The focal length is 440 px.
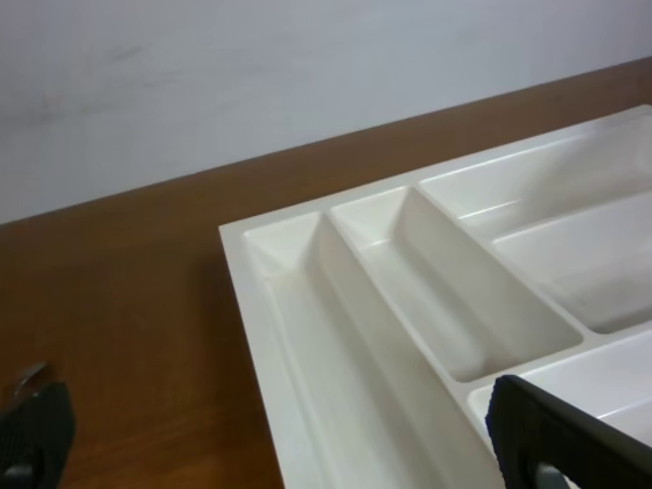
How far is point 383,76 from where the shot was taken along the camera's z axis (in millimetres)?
616

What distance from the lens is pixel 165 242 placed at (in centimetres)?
45.9

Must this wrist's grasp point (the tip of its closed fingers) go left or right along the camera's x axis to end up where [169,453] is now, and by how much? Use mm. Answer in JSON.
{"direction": "left", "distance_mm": 86}

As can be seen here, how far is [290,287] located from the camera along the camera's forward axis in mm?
375

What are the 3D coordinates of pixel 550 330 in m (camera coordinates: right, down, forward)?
(0.127, 0.049, 0.263)

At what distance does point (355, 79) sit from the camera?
60.5 centimetres

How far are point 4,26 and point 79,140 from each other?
14.0 cm

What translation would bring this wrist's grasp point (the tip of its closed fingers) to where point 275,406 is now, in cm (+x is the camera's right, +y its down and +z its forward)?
(-1.7, 5.0, 13.3)

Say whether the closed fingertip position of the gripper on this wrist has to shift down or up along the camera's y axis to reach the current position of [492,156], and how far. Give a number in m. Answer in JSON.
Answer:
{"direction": "up", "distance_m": 0.114}

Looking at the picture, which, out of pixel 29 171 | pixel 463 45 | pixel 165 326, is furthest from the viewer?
pixel 463 45

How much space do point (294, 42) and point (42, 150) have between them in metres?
0.344

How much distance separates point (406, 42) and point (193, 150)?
1.052ft

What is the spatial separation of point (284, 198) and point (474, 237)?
0.238 m

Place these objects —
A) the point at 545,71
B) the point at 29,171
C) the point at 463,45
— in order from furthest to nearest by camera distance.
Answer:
the point at 545,71 > the point at 463,45 > the point at 29,171

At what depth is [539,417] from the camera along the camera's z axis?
81 millimetres

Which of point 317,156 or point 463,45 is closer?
point 317,156

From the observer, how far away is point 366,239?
403mm

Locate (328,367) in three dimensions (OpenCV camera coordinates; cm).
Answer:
(0.1, 8.4, 30.2)

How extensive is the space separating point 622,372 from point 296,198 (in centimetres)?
33.7

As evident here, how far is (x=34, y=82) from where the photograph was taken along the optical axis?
18.97 inches

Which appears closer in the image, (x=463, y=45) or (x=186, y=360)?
(x=186, y=360)

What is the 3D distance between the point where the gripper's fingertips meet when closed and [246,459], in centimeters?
18.7

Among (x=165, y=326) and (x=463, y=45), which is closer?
(x=165, y=326)

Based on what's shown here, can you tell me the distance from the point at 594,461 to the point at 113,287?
0.414 metres

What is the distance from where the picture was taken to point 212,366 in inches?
12.33

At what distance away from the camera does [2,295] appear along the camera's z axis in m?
0.415

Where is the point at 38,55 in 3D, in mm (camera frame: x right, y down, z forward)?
(-327, -217, 471)
